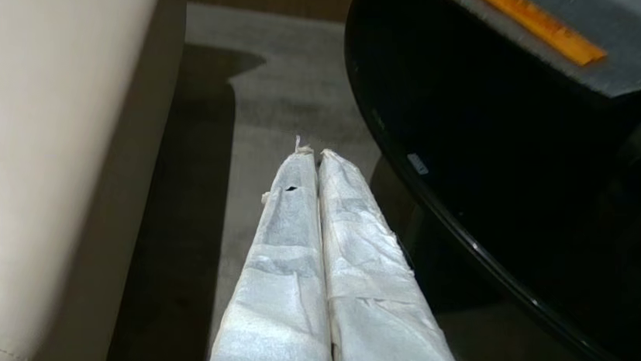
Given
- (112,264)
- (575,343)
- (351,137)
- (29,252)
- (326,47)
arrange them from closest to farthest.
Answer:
(29,252) < (575,343) < (112,264) < (351,137) < (326,47)

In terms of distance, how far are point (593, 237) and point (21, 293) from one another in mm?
471

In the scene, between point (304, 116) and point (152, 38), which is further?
point (304, 116)

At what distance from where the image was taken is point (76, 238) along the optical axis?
15.07 inches

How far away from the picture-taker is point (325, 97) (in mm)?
1262

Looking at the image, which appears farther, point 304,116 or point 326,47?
point 326,47

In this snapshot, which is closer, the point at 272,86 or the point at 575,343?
the point at 575,343

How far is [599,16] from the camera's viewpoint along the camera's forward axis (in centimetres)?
79.1

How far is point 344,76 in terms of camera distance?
133.8 centimetres

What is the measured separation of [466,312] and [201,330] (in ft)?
1.517

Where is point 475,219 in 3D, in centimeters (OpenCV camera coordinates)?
(13.3, 3.4, 45.5)

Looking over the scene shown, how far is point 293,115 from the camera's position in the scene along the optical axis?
119.4 cm

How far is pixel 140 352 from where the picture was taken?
0.742 metres

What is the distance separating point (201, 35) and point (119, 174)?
37.29 inches

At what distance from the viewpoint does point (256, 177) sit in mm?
1037

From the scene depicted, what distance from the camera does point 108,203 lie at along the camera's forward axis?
460 millimetres

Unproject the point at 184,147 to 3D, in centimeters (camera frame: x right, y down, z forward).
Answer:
(-29.3, -7.1, 105.7)

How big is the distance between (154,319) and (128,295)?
62mm

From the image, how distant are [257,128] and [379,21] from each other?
0.529 metres

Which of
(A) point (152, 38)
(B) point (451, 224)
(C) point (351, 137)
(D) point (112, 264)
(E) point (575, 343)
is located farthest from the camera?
(C) point (351, 137)

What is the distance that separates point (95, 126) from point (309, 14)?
1.182 m

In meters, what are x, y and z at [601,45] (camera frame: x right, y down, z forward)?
(0.376, -0.182, 0.727)

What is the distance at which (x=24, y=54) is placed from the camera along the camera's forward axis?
0.476 metres
